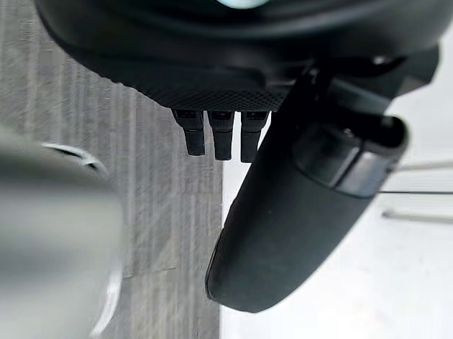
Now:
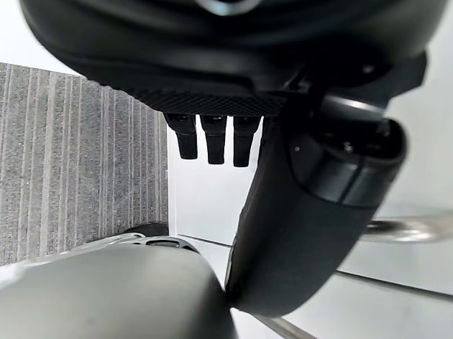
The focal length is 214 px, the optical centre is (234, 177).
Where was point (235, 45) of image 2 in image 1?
on the gripper
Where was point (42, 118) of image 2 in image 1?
hidden
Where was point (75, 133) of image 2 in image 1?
hidden
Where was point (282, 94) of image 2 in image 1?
on the gripper
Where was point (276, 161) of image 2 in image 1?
on the gripper
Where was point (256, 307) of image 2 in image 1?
on the gripper
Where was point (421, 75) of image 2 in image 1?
on the gripper
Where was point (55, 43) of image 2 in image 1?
on the gripper
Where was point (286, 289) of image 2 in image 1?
on the gripper
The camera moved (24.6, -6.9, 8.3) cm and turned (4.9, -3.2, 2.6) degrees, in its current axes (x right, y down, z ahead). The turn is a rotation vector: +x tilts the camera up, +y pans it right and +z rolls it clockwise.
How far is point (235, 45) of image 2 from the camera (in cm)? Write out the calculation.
In image 1: it moves with the camera, so can't triangulate
Estimated depth ~ 4.2 cm
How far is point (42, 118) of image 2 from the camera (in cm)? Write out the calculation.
In image 1: hidden, so can't triangulate
Estimated depth ~ 60.4 cm
